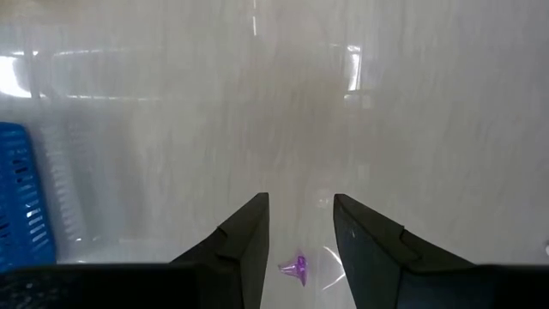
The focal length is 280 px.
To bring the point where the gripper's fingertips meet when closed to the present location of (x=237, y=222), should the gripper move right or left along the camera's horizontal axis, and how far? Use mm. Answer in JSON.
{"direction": "left", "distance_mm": 21}

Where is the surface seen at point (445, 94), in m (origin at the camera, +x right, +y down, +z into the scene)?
(0.113, -0.042, 0.184)

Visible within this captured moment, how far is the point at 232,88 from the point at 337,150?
0.087 meters

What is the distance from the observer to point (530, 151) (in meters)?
0.186

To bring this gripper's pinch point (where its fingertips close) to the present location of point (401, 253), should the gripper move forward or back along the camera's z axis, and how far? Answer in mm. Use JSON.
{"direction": "back", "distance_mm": 47}

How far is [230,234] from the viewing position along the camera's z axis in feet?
0.233

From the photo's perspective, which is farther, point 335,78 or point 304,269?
point 304,269

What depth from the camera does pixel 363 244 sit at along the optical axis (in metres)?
0.078

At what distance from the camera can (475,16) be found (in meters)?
0.172

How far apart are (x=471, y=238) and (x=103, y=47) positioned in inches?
12.05

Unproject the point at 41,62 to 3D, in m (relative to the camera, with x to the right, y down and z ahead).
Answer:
(-0.180, -0.073, 0.210)

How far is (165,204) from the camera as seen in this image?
0.225m

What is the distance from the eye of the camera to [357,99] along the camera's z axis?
0.191 m

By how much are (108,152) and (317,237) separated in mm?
179

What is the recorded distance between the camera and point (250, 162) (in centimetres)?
20.9

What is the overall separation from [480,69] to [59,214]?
1.124ft

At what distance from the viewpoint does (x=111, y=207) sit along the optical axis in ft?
0.757

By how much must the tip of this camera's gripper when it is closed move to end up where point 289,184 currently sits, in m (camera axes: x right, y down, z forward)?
(-0.001, 0.001, 0.100)

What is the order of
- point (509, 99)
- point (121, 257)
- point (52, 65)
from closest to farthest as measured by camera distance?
point (509, 99) < point (52, 65) < point (121, 257)

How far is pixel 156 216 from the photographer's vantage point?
0.748ft

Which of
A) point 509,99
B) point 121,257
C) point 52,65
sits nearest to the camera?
point 509,99

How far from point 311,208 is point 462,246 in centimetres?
11.6

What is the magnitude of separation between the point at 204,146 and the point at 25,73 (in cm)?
15.2

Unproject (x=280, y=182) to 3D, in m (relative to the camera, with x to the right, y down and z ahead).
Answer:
(0.003, 0.019, 0.210)

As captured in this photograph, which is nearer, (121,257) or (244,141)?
(244,141)

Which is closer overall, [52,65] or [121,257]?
[52,65]

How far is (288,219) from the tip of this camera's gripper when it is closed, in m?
0.110
